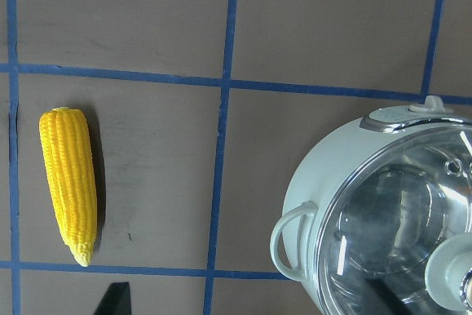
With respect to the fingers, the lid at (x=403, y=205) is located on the right.
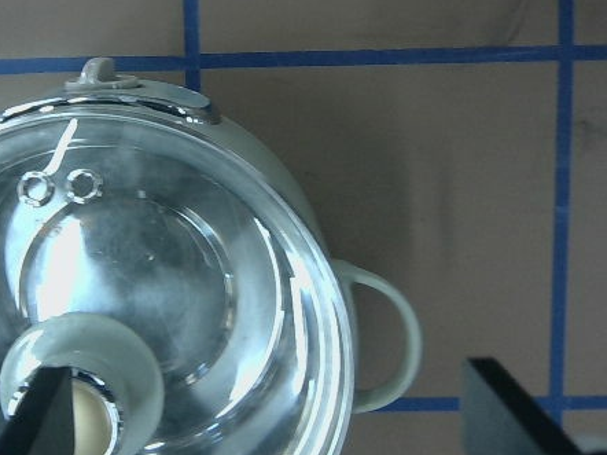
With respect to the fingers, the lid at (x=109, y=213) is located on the left.
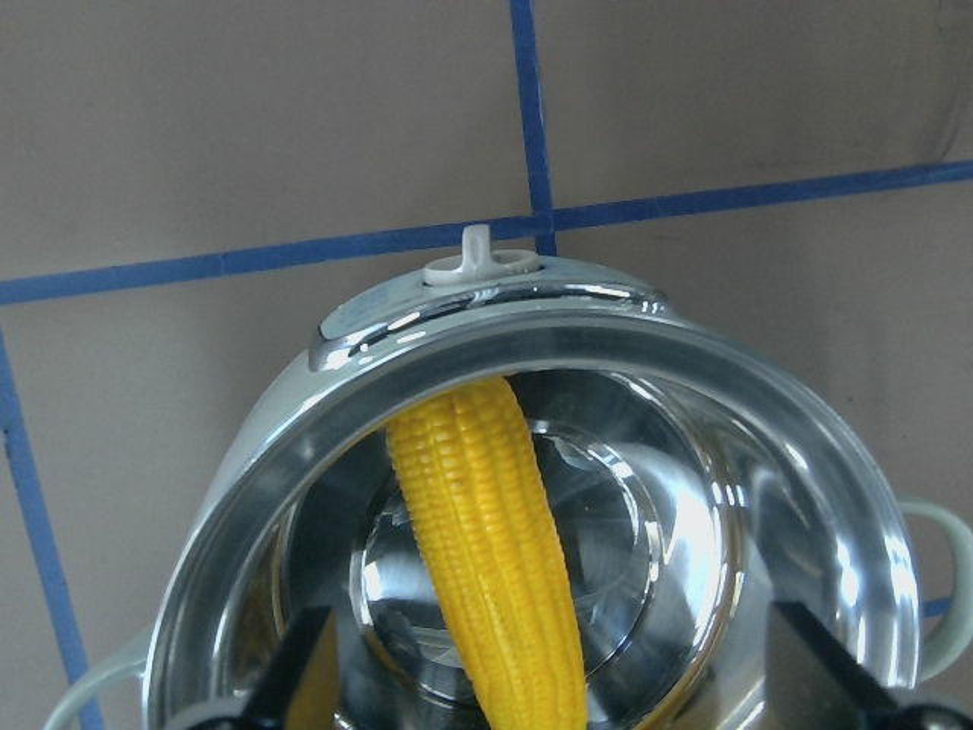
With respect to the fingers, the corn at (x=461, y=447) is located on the left.
